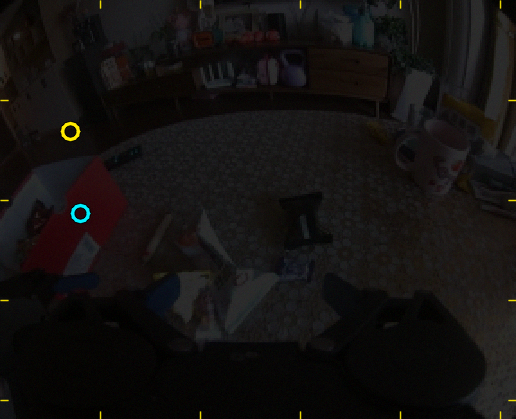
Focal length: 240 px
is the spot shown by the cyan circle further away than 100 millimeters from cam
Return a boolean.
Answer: True
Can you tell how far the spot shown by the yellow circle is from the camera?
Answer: The photo places the spot shown by the yellow circle at a depth of 2288 millimeters.
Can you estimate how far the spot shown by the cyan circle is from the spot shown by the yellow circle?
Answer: The spot shown by the yellow circle and the spot shown by the cyan circle sit about 3140 millimeters from each other.
